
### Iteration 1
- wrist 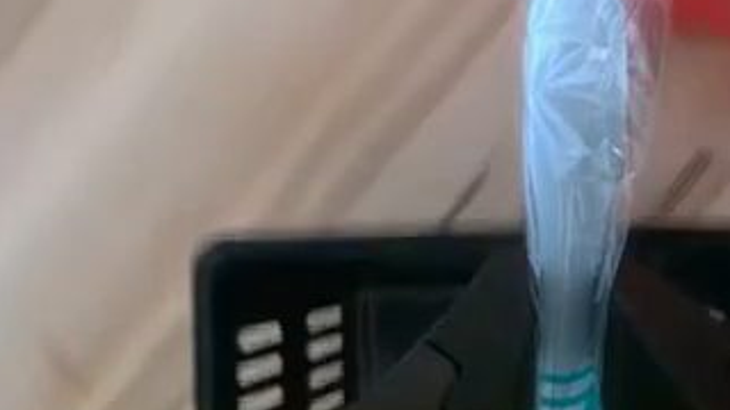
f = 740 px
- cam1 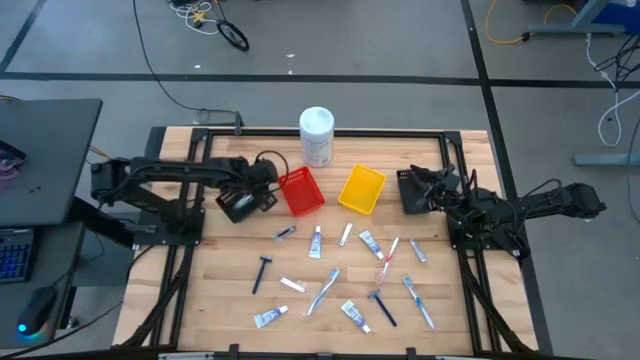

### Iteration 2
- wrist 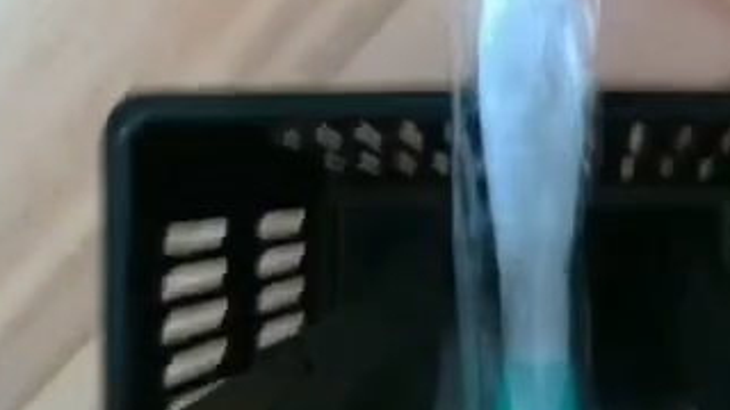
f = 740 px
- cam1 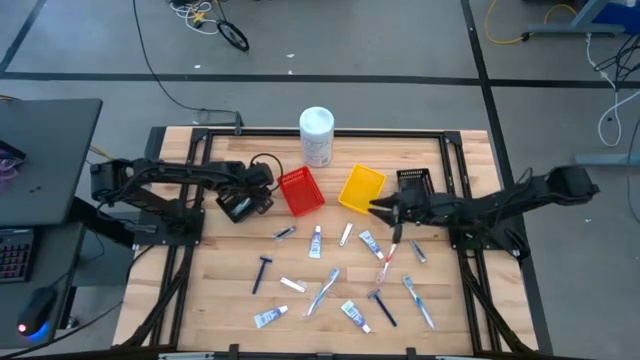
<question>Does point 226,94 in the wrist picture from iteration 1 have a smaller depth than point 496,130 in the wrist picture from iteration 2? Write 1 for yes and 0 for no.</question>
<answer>0</answer>
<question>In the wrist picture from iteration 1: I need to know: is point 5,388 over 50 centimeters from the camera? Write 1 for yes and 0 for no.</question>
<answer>0</answer>

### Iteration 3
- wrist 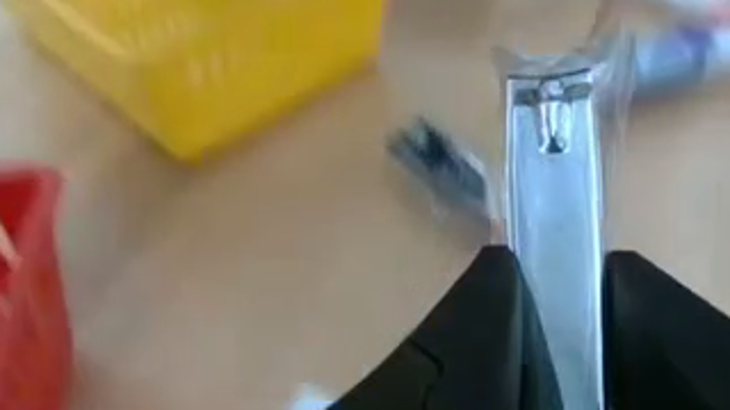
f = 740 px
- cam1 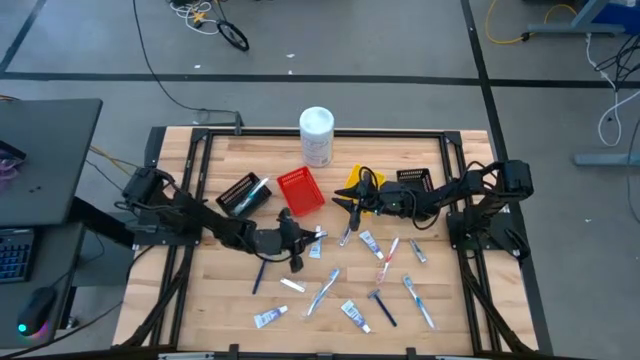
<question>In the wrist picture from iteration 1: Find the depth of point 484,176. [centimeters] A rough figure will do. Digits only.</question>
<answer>19</answer>
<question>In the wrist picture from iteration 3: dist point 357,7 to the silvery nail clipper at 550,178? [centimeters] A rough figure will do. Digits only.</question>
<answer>18</answer>
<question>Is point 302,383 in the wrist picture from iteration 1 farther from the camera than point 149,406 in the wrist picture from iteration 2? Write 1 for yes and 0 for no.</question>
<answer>1</answer>
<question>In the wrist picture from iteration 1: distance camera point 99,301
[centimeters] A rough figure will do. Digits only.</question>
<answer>23</answer>
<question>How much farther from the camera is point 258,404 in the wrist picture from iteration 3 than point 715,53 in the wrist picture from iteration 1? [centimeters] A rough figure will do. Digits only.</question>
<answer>4</answer>
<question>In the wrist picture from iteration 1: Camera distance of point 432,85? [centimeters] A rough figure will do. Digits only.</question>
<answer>19</answer>
